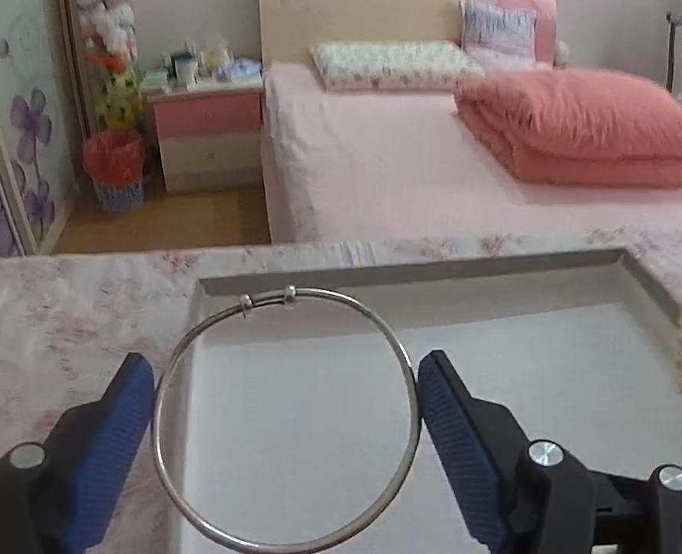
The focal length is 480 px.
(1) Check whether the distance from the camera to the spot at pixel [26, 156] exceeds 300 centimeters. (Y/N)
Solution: N
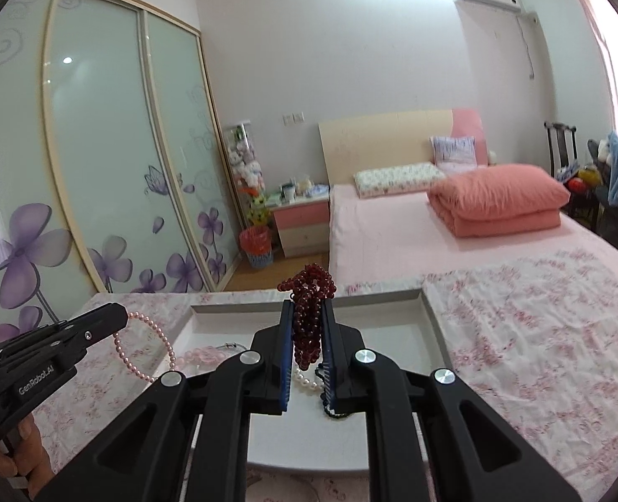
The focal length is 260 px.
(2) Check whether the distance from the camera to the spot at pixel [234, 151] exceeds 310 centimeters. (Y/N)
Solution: N
